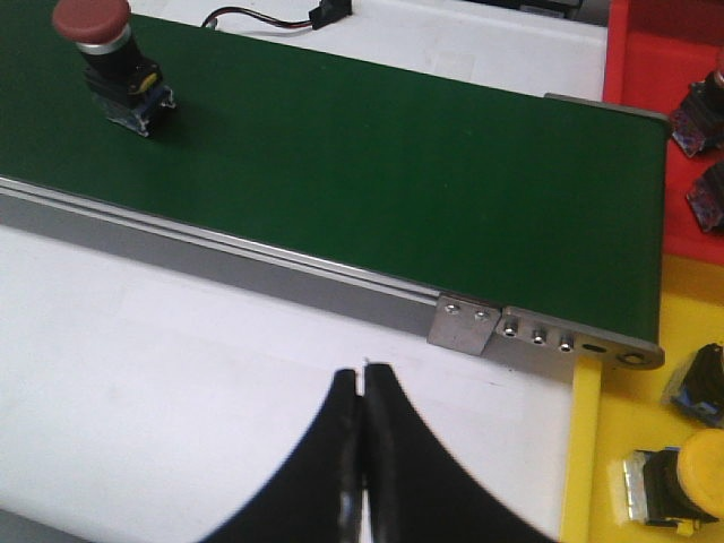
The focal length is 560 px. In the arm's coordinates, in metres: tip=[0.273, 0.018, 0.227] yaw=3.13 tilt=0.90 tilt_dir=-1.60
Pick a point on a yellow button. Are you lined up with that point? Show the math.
Yellow button: at (699, 466)
Where the gripper would land, going straight down: (367, 526)
Offset right in the image ~ 0.143 m
Offset up in the image ~ 0.014 m
Image right, in the arm's axes = (cos(yaw), sin(yaw)) = (cos(3.13), sin(3.13)) = (-1.000, 0.012)
Image up, in the arm's axes = (-sin(yaw), cos(yaw)) = (-0.012, -1.000)
Move = offset right * image right + offset up * image up = 0.143 * (-1.000, 0.012) + 0.014 * (-0.012, -1.000) = (-0.143, -0.012) m
Target = tip + move = (0.273, 0.018) + (-0.143, -0.012) = (0.130, 0.006) m
Distance to move = sqrt((-0.143)**2 + (-0.012)**2) = 0.144 m
Lined up (within 0.02 m)? 0.144 >= 0.02, so no
